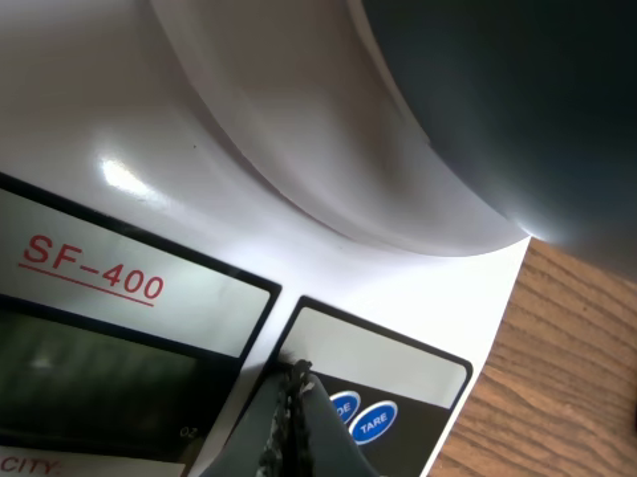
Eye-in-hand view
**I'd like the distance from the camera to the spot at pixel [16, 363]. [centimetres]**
Somewhere near 6.6 cm.

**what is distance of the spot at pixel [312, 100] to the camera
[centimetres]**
Roughly 7.3 cm from the viewpoint.

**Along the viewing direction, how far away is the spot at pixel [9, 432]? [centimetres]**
Somewhere near 6.8 cm.

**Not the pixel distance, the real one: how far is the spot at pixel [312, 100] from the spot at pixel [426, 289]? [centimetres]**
Best guess: 6.2 cm.

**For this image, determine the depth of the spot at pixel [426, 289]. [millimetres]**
Its depth is about 113 mm.

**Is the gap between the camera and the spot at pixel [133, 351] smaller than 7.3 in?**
Yes.

